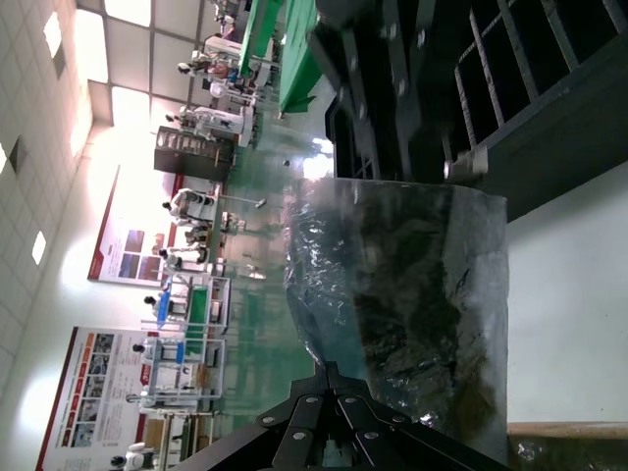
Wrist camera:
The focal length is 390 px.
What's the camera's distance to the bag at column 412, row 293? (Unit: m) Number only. 0.20
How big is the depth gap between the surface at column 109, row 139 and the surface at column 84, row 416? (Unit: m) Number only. 1.80
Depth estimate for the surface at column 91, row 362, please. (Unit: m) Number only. 6.41
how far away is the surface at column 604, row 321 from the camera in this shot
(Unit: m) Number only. 0.36
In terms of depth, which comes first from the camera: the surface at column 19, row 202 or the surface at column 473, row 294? surface at column 473, row 294
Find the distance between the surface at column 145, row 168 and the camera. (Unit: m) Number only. 8.00
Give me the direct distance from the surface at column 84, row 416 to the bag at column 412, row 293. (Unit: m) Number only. 7.58
